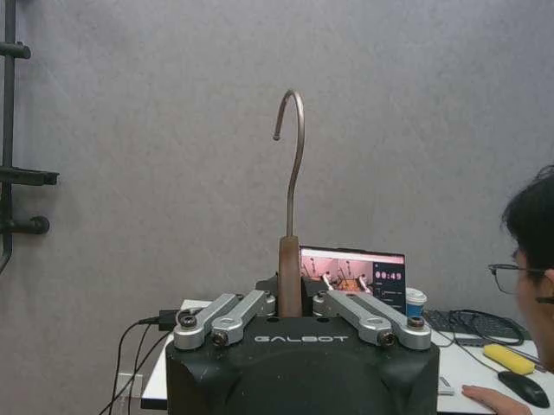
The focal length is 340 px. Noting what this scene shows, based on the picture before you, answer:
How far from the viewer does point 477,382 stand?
33.07 inches

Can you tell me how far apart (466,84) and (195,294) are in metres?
1.18

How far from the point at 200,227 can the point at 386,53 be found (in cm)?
85.1

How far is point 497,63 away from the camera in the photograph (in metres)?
1.15

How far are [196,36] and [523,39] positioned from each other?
3.592 feet

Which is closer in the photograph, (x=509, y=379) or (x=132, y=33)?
(x=509, y=379)

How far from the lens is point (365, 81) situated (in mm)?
1124

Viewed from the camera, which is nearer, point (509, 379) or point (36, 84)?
point (509, 379)

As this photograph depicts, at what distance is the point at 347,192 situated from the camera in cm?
117.1

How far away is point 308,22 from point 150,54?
51.4cm

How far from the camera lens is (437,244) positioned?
4.021 feet

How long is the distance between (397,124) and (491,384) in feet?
2.63

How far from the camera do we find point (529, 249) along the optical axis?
418mm

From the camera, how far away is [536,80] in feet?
3.84

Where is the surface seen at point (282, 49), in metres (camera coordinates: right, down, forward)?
(0.031, -0.518, 1.089)

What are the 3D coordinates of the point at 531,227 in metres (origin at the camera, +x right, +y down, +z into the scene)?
(0.316, 0.022, 0.412)

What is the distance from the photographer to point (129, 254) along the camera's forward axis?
113.7 centimetres

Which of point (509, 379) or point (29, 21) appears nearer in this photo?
point (509, 379)

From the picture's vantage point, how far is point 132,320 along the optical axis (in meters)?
1.16

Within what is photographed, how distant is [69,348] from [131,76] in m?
0.94

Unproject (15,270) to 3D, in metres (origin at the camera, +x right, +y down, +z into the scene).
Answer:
(-0.852, 0.199, 1.111)
